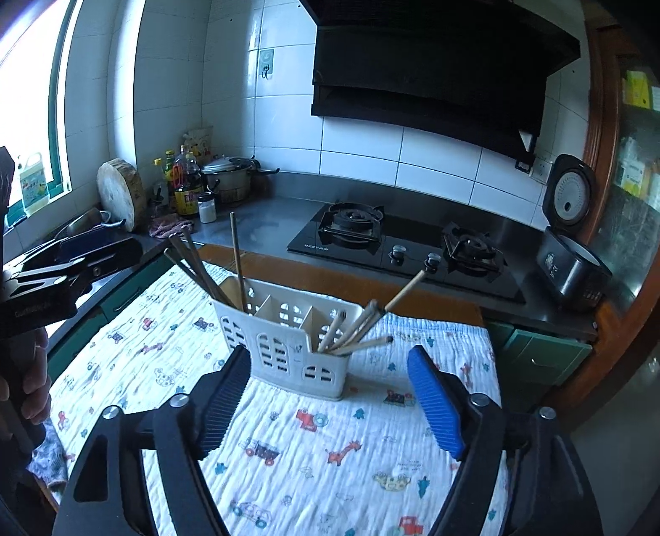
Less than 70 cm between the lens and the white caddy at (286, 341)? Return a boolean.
true
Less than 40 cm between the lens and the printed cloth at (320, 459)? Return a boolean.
true
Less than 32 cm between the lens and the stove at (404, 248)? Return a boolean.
false
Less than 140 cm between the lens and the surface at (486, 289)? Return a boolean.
true
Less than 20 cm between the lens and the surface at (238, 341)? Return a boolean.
false
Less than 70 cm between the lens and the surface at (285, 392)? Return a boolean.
true
